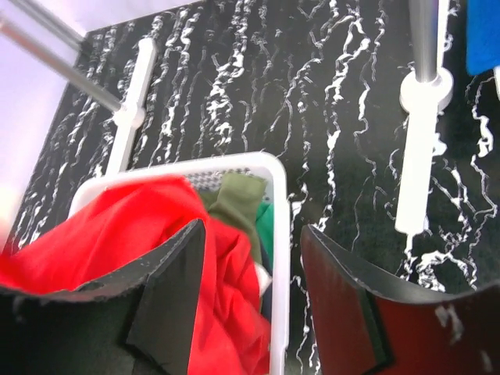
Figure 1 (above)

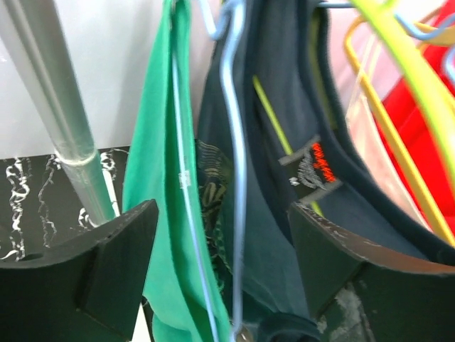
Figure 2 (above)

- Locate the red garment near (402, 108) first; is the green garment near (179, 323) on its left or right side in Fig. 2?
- left
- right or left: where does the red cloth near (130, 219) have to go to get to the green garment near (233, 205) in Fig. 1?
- right
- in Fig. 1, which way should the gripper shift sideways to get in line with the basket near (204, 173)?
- left
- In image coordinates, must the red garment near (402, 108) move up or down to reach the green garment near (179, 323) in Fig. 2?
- down
